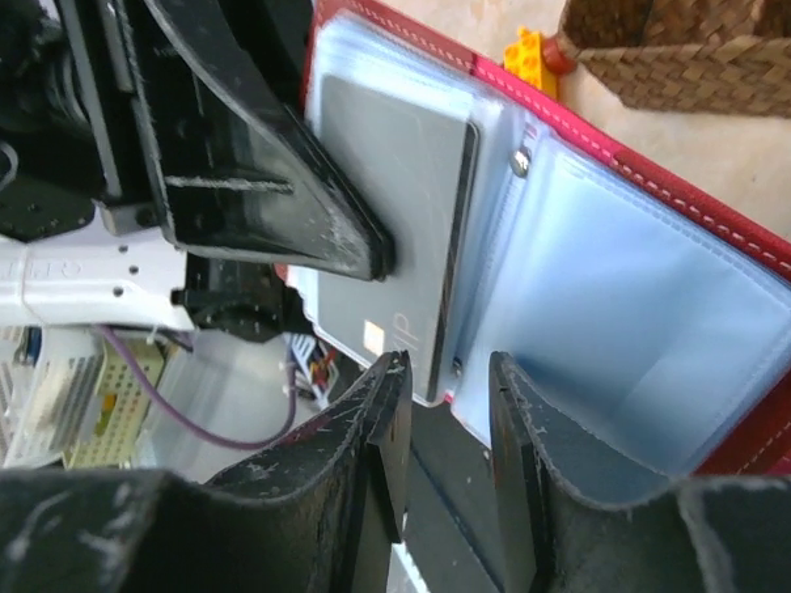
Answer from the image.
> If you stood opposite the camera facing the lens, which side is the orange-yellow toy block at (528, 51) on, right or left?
left
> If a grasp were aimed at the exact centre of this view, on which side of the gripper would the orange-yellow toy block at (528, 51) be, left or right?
right
